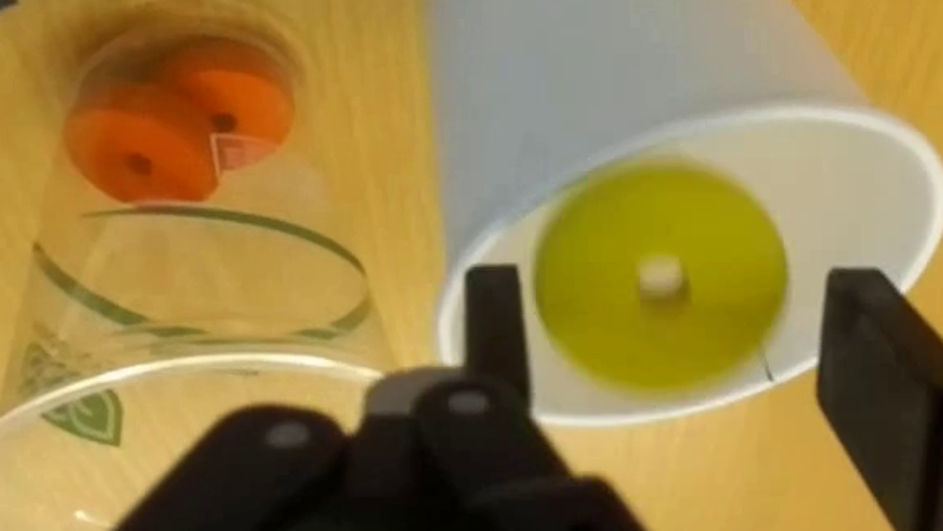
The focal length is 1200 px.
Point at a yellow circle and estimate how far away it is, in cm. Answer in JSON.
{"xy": [595, 308], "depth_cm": 18.5}
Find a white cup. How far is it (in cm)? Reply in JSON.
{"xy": [595, 8], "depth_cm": 19.2}
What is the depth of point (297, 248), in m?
0.226
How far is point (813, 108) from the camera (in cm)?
17.3
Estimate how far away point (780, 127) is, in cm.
17.8
